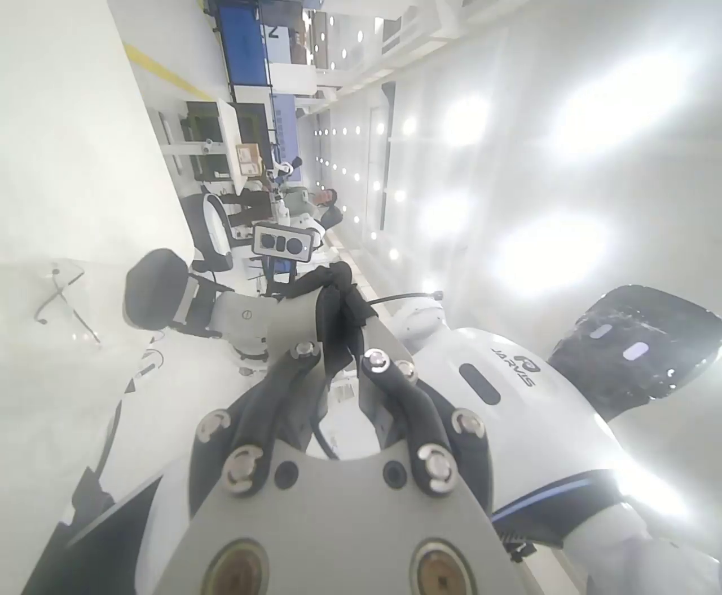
Is the point at <467, 453> more in the foreground than the point at <125, 27>? Yes or no? Yes
Work out how far the point at <575, 223> is from the camera's viewpoint. Give it in m. Round it. Number only. 2.6
What's the 3D distance the point at <575, 223> to the point at <467, 453> (m)? Round it. Number only. 3.6
Would you say the point at <306, 47> or the point at <497, 102> is farther from the camera? point at <306, 47>
